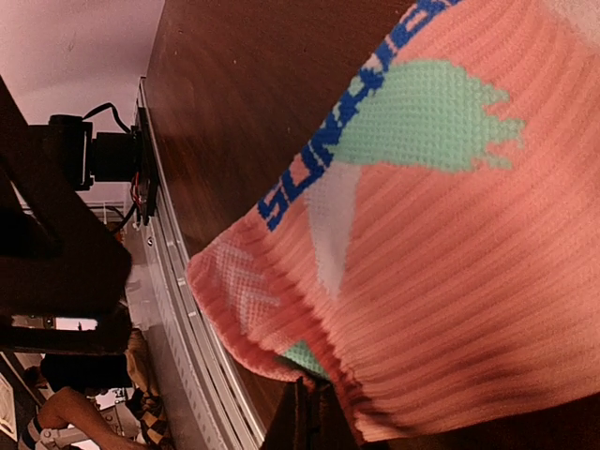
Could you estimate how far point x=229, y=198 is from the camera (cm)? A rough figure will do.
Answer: 16 centimetres
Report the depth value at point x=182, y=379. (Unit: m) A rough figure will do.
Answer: 0.27 metres
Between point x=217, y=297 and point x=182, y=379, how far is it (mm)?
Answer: 214 millimetres
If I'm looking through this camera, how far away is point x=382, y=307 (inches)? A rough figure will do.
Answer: 3 inches
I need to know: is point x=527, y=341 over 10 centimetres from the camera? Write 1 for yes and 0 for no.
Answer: 0
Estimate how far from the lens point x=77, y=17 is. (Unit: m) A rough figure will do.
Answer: 0.35 metres
